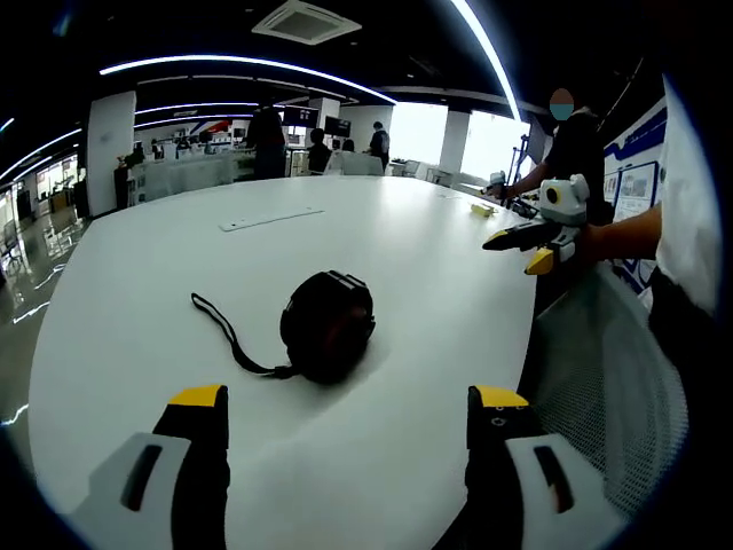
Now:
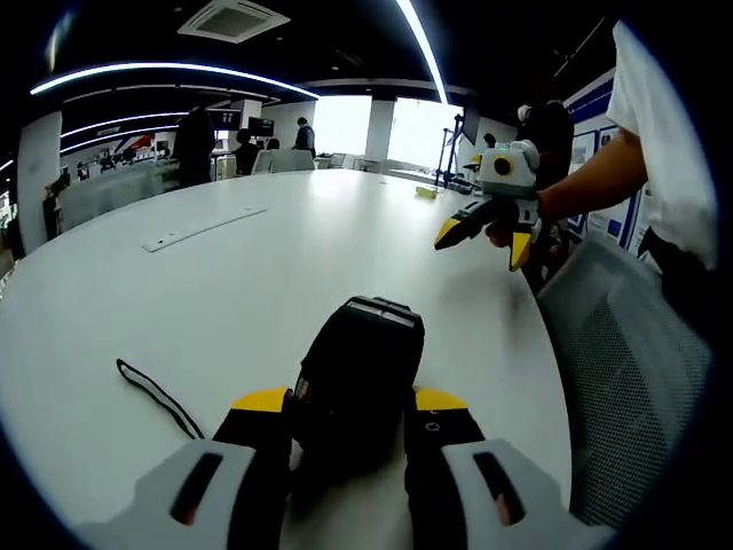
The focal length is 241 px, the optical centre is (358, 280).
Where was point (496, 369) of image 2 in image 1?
[457, 356]
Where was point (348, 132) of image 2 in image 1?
[424, 140]
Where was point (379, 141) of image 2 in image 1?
[454, 152]
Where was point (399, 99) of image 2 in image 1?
[474, 111]
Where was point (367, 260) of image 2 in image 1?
[392, 261]
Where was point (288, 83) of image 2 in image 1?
[364, 86]
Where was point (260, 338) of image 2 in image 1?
hidden
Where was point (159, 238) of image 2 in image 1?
[232, 222]
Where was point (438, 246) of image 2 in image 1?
moved
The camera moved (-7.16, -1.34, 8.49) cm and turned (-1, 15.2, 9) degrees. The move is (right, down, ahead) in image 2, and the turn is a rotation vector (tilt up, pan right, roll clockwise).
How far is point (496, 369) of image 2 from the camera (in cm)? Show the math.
Same point in image 1: (457, 356)
Lens distortion: too large to triangulate
Depth ~ 18.4 cm
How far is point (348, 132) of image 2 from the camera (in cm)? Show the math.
Same point in image 1: (424, 140)
Lens distortion: too large to triangulate
Depth ~ 532.6 cm
